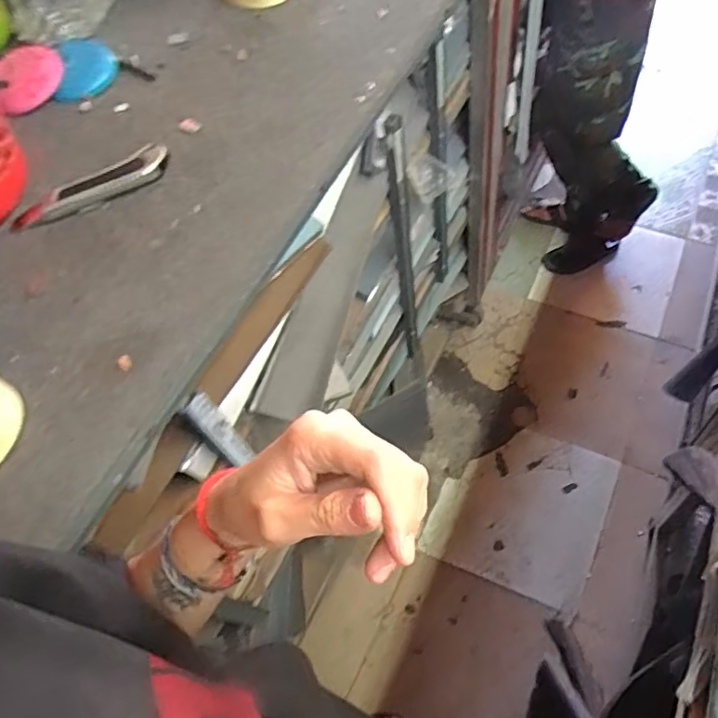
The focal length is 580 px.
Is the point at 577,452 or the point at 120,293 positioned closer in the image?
the point at 120,293

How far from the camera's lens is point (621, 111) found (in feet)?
4.203

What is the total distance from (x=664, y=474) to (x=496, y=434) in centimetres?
42.1

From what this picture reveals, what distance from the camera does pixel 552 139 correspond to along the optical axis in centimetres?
139.4

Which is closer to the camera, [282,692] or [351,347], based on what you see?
[282,692]

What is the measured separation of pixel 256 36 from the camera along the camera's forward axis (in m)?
0.724

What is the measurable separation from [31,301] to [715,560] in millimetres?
611

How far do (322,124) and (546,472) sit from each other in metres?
1.042

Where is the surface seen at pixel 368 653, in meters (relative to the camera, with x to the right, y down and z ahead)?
(0.031, 0.635, 1.247)

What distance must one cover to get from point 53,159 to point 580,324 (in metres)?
1.327

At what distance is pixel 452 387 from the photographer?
5.087 feet

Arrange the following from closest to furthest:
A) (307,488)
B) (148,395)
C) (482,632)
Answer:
(307,488)
(148,395)
(482,632)

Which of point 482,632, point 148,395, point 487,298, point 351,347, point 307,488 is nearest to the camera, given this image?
point 307,488

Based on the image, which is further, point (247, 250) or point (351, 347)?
point (351, 347)

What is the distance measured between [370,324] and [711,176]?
4.835 ft

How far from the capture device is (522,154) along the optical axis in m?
1.533

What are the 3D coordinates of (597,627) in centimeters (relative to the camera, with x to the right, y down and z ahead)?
(51.4, 57.4, 115.6)

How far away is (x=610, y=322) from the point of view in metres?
1.557

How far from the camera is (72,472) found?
463mm

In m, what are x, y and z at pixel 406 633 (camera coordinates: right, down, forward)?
(0.115, 0.605, 1.264)

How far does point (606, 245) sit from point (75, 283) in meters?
1.508

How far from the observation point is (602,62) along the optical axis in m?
1.165

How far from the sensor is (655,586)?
1151 millimetres
